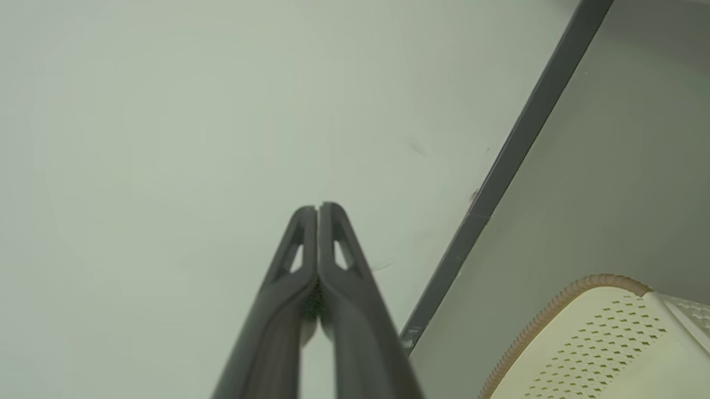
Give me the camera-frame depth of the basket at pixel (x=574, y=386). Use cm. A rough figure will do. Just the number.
52

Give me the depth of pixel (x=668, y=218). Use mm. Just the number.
494

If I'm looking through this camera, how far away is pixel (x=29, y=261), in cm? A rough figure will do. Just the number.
59

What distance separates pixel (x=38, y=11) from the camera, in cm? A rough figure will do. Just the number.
43

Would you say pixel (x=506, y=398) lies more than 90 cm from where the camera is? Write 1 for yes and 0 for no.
0

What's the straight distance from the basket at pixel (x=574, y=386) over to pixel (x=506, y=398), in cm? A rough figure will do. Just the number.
8

